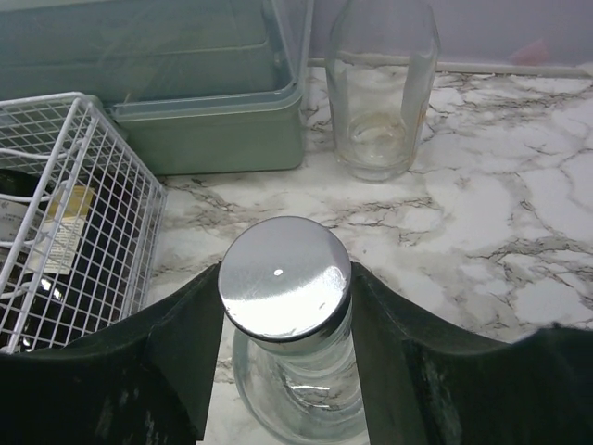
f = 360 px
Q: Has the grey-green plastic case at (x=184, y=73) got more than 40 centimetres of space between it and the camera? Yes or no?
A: No.
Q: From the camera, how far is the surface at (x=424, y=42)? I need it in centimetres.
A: 26.7
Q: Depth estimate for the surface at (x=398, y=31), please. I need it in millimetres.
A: 257
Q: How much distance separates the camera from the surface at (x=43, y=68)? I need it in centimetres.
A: 30.8
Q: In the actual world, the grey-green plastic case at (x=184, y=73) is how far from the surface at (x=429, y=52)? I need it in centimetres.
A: 19.5
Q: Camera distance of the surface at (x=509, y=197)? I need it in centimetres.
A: 35.0
